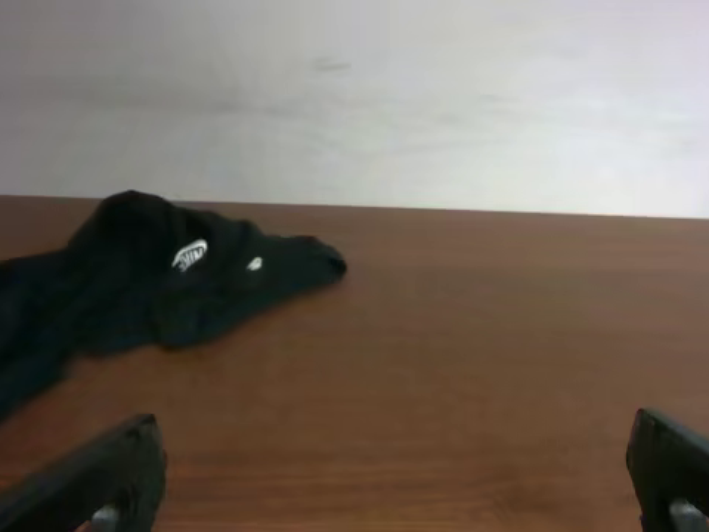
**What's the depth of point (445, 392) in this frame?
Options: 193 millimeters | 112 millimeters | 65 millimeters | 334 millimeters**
334 millimeters

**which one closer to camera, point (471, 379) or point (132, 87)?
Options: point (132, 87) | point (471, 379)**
point (471, 379)

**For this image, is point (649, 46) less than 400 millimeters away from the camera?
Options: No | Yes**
No

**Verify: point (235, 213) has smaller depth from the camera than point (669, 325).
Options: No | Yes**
No

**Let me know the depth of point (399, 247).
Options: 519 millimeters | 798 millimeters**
519 millimeters

